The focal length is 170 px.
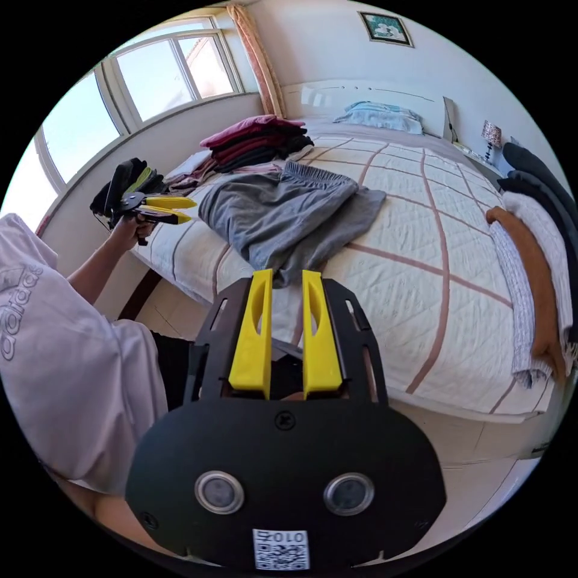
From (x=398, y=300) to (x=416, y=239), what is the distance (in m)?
0.130

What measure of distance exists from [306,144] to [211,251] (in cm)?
57.6

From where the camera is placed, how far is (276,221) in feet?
0.875

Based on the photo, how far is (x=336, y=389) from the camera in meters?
0.060

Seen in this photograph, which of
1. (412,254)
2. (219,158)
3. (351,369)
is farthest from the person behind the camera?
(219,158)

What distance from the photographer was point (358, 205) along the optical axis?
0.935 ft

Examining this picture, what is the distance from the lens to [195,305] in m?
1.084

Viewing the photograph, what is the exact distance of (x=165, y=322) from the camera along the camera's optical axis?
3.568 feet

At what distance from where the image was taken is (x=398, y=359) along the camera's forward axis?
0.609 feet

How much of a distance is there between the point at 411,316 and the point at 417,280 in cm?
5.6

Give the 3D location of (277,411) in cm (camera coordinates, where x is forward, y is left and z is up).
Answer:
(4.7, 0.4, -3.7)

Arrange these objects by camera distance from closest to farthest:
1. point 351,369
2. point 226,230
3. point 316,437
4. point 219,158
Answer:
point 316,437 → point 351,369 → point 226,230 → point 219,158

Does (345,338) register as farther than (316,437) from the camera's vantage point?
Yes

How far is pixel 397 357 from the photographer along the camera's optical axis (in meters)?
0.186

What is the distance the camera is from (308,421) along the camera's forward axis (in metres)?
0.045

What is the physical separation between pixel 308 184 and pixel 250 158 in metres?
0.339

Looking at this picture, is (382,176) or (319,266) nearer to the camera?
(319,266)

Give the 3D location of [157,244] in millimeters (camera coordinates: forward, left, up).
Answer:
(443, 435, 171)

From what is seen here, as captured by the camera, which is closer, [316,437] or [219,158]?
[316,437]

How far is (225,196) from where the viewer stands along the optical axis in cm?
29.3

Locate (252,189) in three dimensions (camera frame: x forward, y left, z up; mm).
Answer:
(310, 77, 222)

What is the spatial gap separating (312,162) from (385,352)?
1.949 ft

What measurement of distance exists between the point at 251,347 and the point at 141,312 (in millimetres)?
1777
